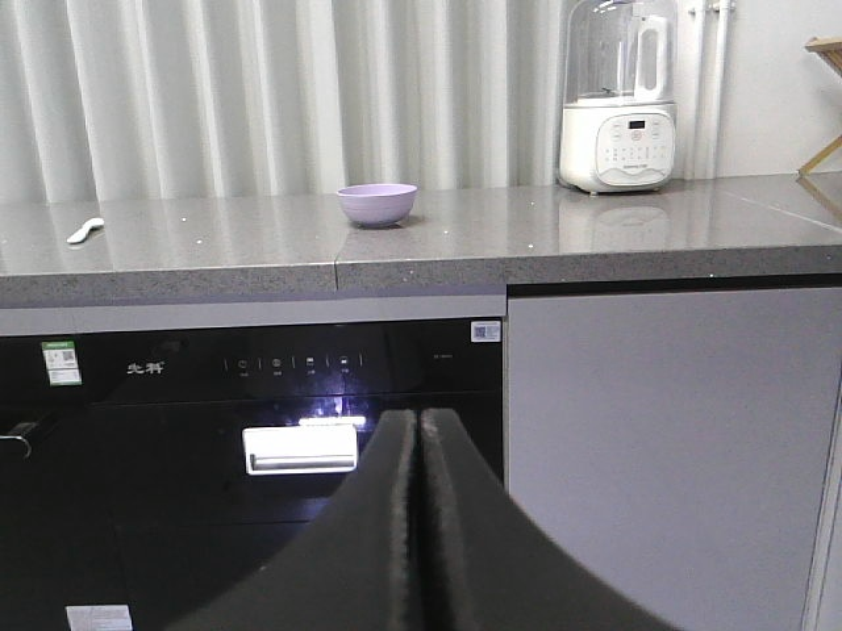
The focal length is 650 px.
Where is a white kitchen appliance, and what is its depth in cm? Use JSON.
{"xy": [619, 118], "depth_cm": 119.9}
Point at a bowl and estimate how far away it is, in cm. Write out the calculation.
Pixel: (370, 204)
Edges: (341, 205), (412, 205)
Size in pixels = 412 - 341 = 71 px
Physical size: about 11.4 cm
Depth = focal length * physical size / size in pixels = 650 * 11.4 / 71 = 104.4 cm
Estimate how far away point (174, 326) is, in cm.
88.9
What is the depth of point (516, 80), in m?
1.401
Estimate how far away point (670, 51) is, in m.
1.209
